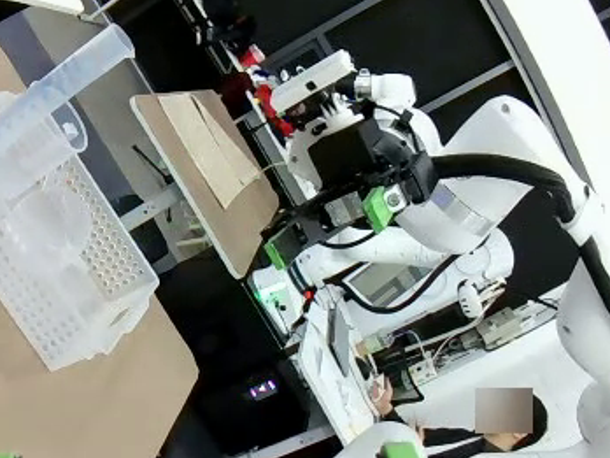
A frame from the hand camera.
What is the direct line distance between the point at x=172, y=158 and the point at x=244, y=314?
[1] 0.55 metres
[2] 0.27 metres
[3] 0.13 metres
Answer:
[1]
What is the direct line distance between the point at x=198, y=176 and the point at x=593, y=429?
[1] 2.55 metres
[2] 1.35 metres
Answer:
[2]
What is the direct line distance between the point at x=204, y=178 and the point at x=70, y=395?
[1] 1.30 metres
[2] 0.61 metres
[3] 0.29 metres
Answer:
[1]
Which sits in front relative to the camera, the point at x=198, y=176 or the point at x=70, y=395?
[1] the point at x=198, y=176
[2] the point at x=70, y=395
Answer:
[2]
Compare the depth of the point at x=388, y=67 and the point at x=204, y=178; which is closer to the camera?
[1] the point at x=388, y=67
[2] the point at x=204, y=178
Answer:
[2]
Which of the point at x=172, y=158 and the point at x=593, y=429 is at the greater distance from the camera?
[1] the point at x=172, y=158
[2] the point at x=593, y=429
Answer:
[1]
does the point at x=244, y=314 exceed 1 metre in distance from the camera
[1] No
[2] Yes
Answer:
[2]
